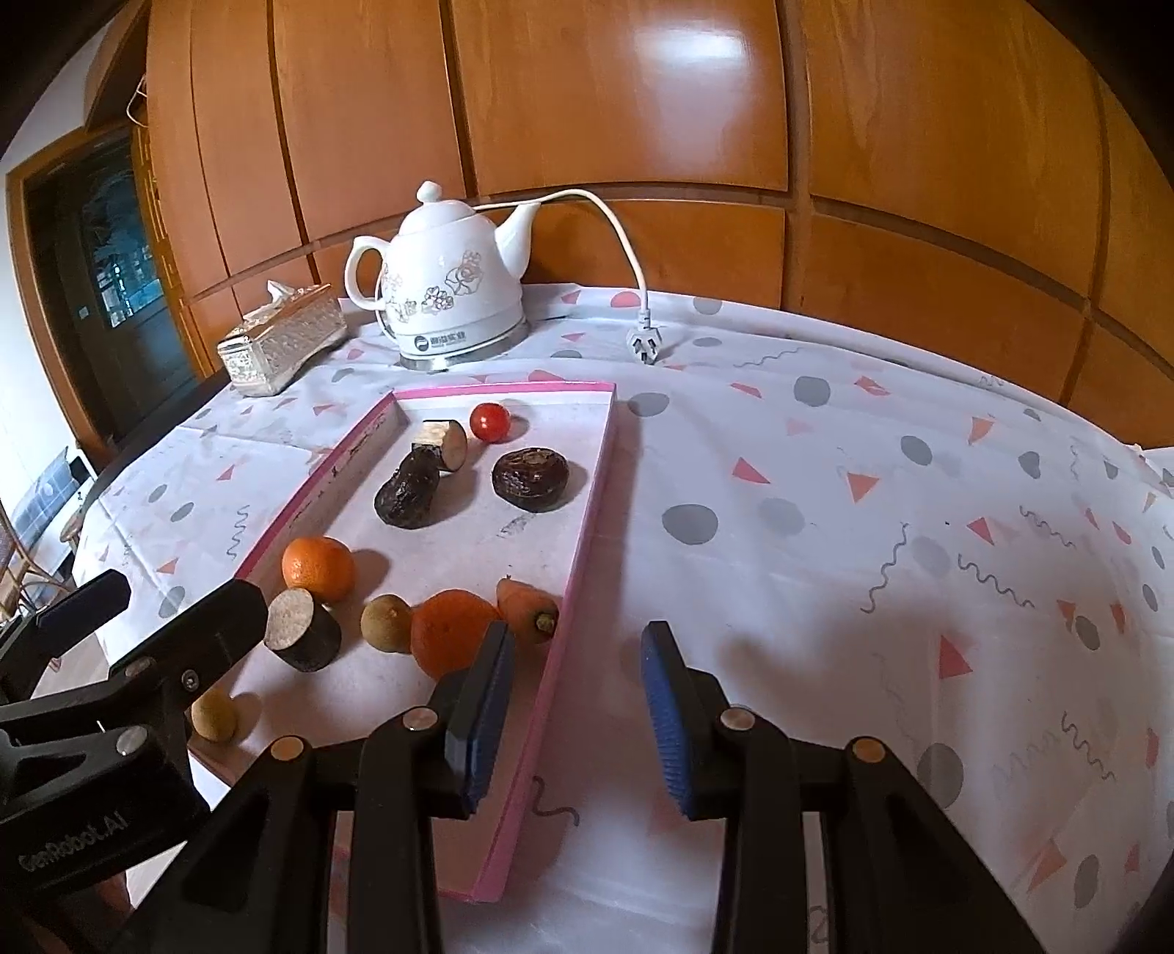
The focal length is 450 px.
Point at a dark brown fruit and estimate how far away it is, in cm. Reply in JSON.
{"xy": [532, 475], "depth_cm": 24.4}
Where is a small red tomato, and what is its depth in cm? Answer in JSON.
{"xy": [491, 419], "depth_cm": 30.0}
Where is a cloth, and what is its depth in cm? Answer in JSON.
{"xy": [886, 541], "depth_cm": 22.1}
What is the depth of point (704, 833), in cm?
12.7
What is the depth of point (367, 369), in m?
0.464
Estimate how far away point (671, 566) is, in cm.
21.8
